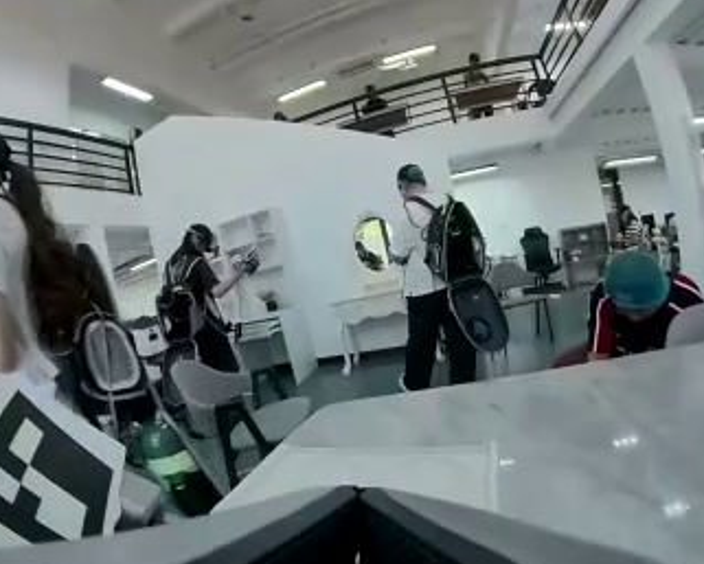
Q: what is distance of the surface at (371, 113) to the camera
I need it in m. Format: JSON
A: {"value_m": 5.14}
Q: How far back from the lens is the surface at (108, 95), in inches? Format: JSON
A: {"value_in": 212}
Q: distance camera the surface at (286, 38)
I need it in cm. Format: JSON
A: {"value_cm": 605}
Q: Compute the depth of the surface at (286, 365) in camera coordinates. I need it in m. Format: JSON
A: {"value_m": 3.51}
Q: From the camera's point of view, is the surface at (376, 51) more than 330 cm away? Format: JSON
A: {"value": true}
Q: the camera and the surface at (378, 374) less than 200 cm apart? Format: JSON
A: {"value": false}
